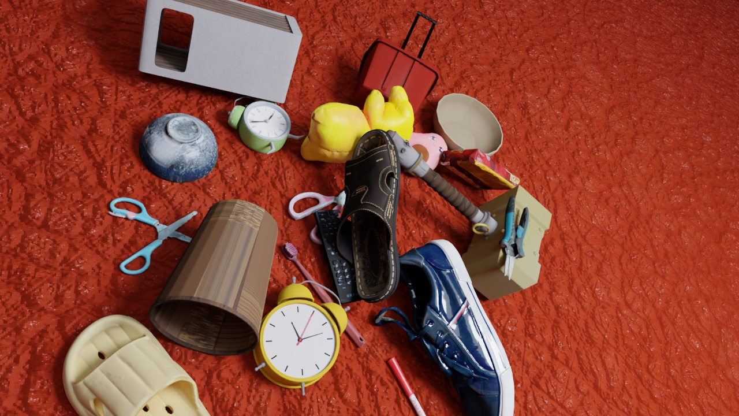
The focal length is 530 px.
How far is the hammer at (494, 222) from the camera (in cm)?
88.7
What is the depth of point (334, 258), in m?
0.80
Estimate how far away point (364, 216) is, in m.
0.75
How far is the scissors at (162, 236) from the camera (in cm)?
72.5
